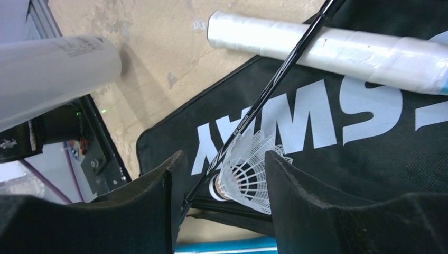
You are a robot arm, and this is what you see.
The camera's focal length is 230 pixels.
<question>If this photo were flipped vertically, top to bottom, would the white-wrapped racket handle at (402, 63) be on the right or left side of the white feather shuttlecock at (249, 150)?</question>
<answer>right</answer>
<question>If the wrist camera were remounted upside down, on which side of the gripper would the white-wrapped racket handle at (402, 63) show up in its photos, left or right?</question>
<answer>left</answer>
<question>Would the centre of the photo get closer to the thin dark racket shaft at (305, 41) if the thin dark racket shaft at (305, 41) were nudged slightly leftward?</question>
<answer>yes</answer>
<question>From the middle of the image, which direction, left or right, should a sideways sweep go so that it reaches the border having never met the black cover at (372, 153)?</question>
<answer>left</answer>
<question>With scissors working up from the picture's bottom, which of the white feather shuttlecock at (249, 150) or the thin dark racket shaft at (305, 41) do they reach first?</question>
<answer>the white feather shuttlecock</answer>
